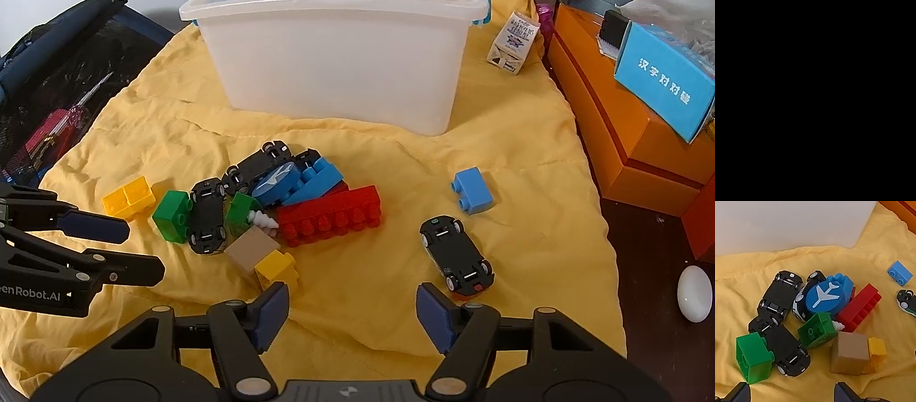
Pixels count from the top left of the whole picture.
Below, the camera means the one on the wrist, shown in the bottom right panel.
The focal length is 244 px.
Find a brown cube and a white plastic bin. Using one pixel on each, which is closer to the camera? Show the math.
Brown cube: pixel (849, 358), depth ≈ 20.6 cm
White plastic bin: pixel (773, 209), depth ≈ 24.6 cm
Compare the depths: 20.6 < 24.6
Closer: brown cube
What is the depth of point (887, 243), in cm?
35.0
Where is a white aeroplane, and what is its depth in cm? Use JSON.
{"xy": [824, 297], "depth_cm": 23.3}
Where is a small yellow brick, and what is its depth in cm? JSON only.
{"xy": [877, 346], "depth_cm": 21.3}
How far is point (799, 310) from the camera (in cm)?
23.9
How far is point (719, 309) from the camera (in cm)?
23.8
